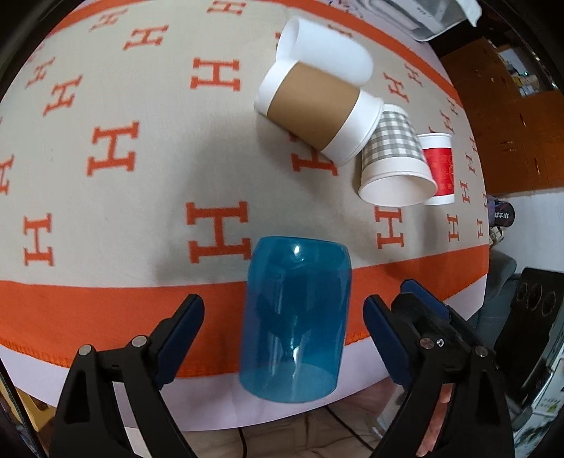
I'd like the distance from the camera to the point at (155,242). Report lengths in cm. 13.4 cm
I'd like the distance from the camera to the point at (301,211). Report lengths in cm. 17.3 cm
I'd like the distance from the camera to the point at (128,106). Report lengths in cm. 12.1 cm
I'd like the distance from the camera to the point at (258,424). Report lengths in cm. 16.0 cm
